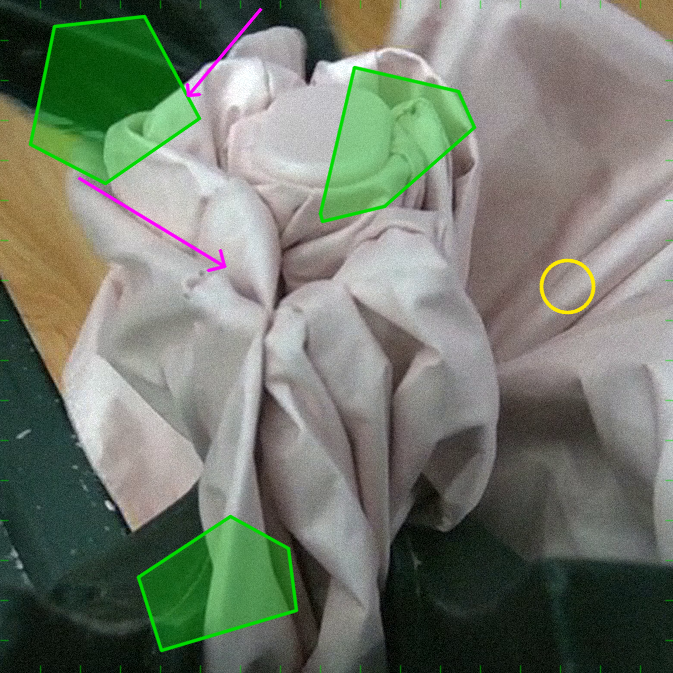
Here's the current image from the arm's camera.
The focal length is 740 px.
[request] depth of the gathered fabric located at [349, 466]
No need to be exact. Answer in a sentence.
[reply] Relative to the camera, the gathered fabric located at [349, 466] sits at a depth of 3 inches.
